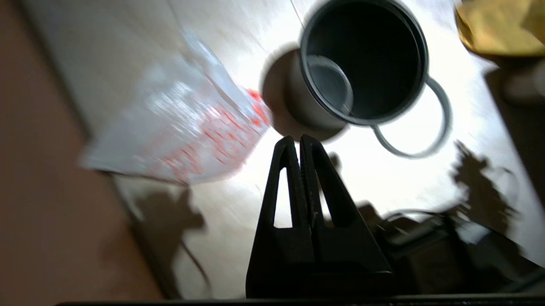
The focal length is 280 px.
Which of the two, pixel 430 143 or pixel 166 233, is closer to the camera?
pixel 166 233

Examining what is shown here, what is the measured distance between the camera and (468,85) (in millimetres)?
824

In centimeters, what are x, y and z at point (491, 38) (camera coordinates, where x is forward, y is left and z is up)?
(78.3, -62.8, 34.0)

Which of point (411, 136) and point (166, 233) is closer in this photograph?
point (166, 233)

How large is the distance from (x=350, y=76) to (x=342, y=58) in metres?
0.051

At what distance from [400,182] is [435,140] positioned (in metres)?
0.165

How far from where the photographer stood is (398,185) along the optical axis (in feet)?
2.557

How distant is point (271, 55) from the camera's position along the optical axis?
26.35 inches

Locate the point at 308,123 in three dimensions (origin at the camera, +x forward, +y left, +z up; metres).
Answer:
(0.687, -0.092, 0.083)

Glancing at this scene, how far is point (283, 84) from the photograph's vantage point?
68.1 cm

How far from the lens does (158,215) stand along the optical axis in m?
0.605

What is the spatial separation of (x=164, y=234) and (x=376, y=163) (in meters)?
0.572

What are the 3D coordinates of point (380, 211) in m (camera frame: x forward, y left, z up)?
(0.769, -0.304, -0.153)

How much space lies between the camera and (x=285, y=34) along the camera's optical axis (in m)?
0.679

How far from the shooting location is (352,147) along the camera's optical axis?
0.762 metres

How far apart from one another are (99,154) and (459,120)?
0.939m

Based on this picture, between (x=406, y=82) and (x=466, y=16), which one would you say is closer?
(x=406, y=82)

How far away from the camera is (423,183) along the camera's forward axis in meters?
0.791

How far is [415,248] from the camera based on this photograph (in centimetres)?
51.7

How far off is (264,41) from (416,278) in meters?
0.598

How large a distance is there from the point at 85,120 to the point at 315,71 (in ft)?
1.630
